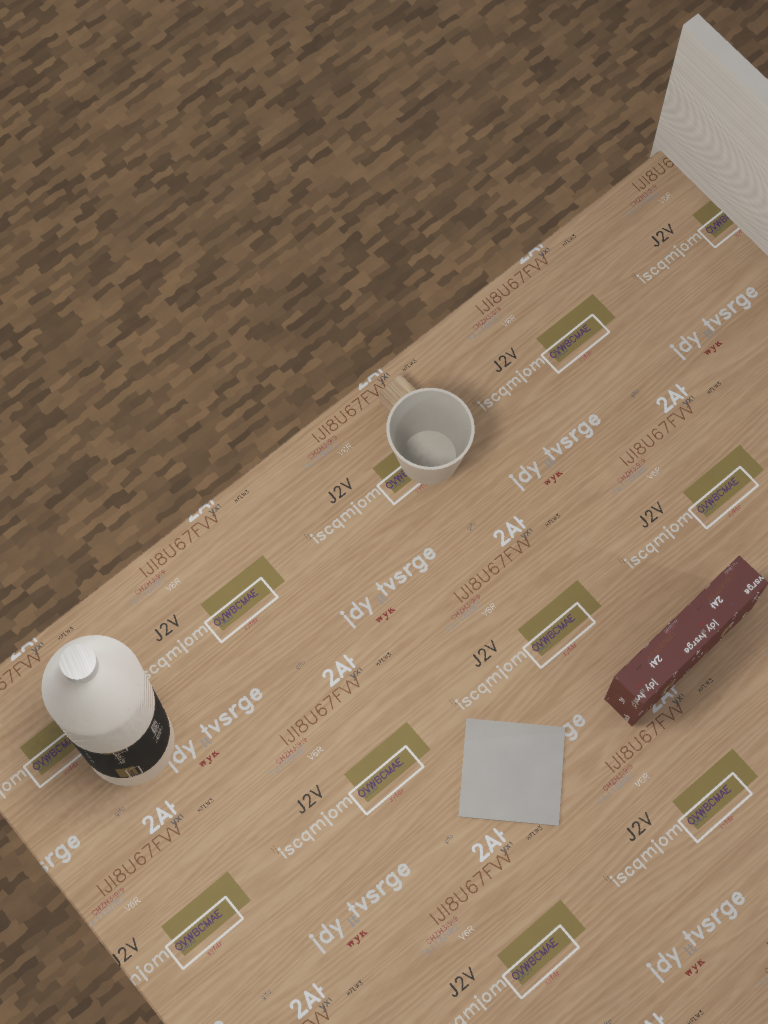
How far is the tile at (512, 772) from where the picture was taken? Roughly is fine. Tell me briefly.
It's roughly 1.8 m from the lens.
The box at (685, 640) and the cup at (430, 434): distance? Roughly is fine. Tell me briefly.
About 0.4 m apart.
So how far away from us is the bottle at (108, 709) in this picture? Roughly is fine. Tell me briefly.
Roughly 1.6 m.
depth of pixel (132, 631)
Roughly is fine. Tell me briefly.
It's roughly 1.9 m from the lens.
